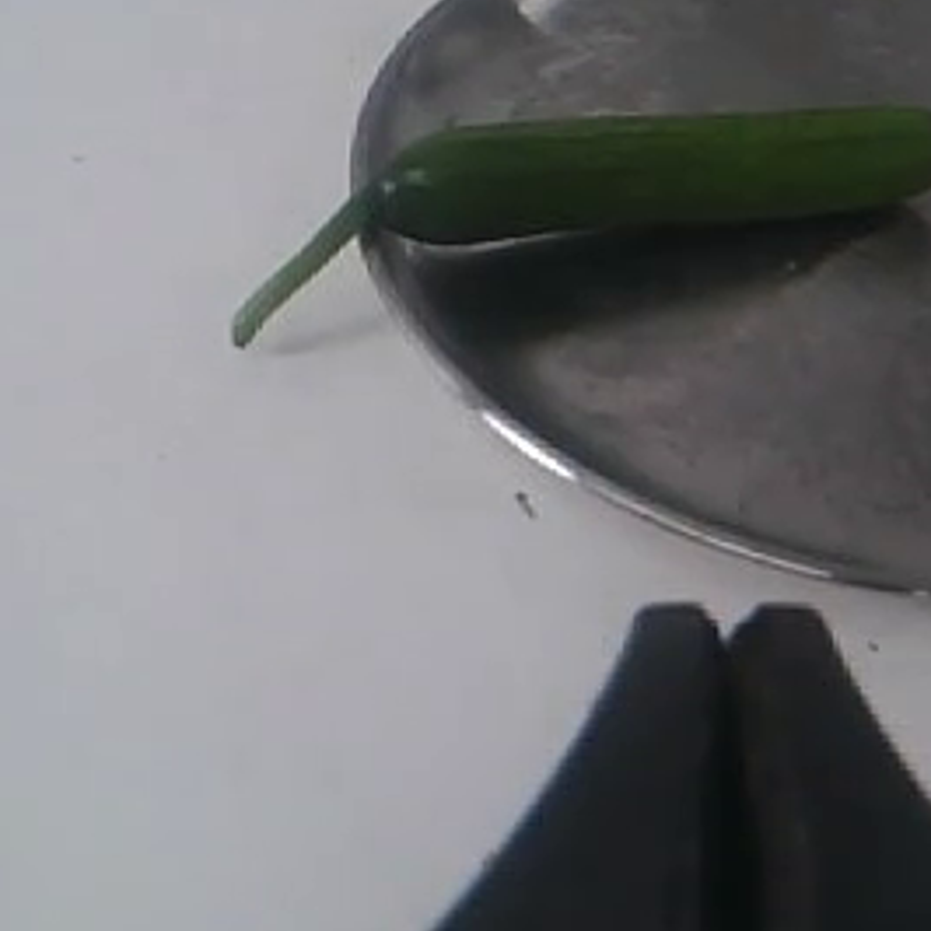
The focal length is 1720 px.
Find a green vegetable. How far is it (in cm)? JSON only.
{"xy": [488, 183], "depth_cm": 33.8}
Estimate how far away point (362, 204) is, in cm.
33.8
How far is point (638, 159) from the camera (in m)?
0.349
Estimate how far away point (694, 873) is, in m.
0.084
